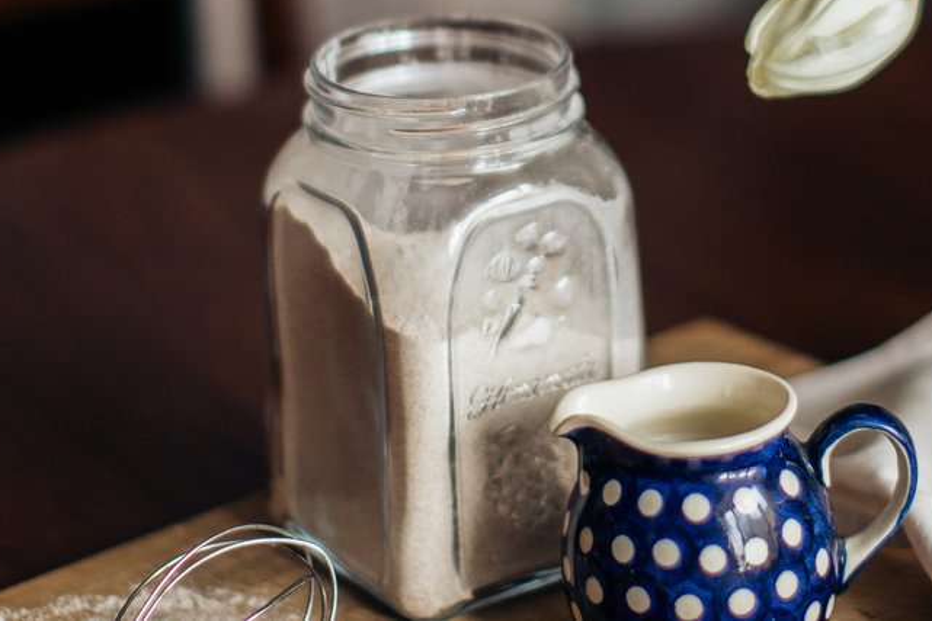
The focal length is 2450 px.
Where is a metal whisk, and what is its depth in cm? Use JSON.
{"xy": [231, 546], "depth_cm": 83.8}
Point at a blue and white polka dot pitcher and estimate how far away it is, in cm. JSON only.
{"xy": [711, 499], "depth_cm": 79.2}
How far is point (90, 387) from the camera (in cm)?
107.3
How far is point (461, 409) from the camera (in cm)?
84.7
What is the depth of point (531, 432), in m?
0.865
